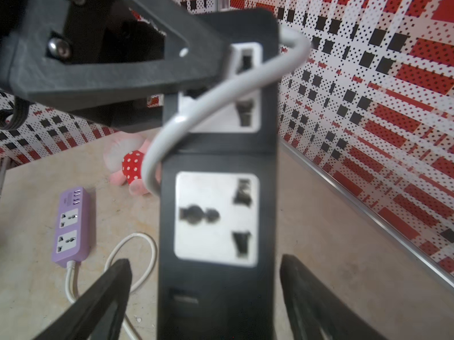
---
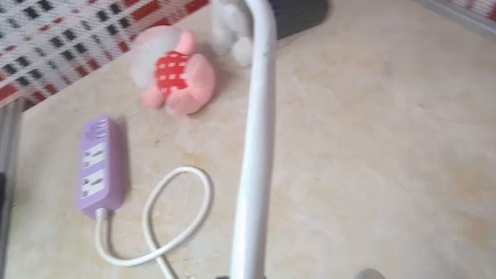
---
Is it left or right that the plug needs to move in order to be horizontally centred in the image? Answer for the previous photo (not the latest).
right
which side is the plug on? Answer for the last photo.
left
